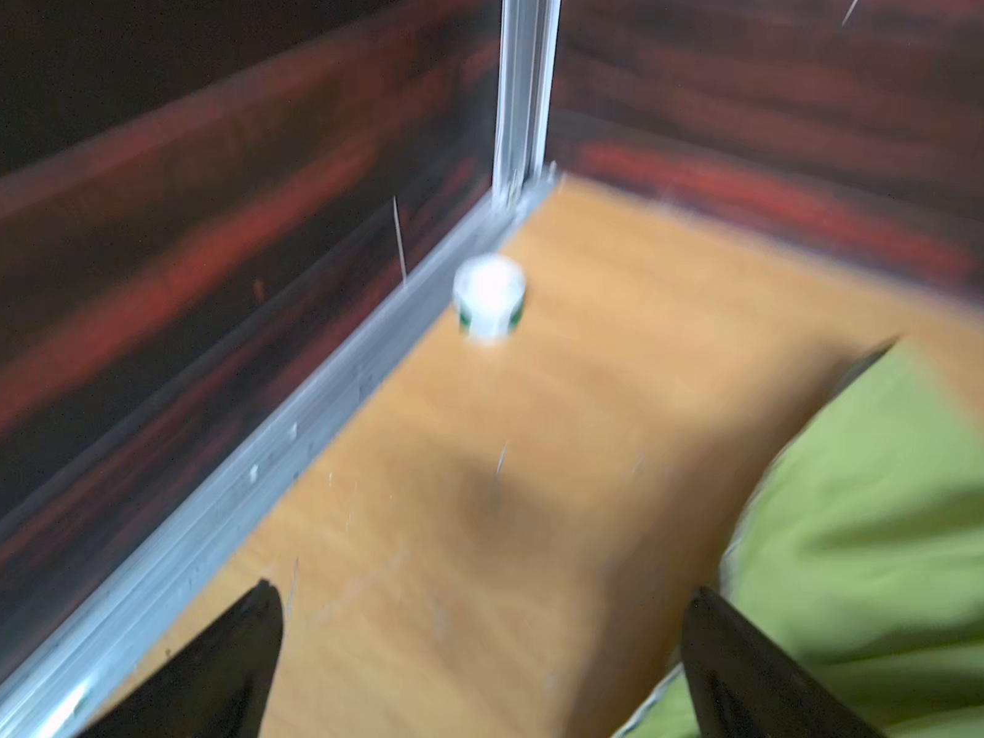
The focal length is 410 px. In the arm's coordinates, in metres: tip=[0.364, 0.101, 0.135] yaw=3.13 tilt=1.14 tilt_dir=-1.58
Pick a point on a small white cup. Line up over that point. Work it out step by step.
Small white cup: pixel (489, 293)
Where the gripper would land: (471, 675)
Error right in the image ≈ 0.013 m
Error up in the image ≈ 0.208 m
Image right, in the arm's axes = (cos(yaw), sin(yaw)) = (cos(3.13), sin(3.13)) = (-1.000, 0.012)
Image up, in the arm's axes = (-sin(yaw), cos(yaw)) = (-0.012, -1.000)
Move = error right × image right + error up × image up = 0.013 × (-1.000, 0.012) + 0.208 × (-0.012, -1.000) = (-0.015, -0.208) m
New position = tip + move = (0.364, 0.101) + (-0.015, -0.208) = (0.349, -0.107) m
Distance to move = √((-0.015)² + (-0.208)²) = 0.209 m
Already lined up (within 0.02 m)? 0.209 ≥ 0.02, so no
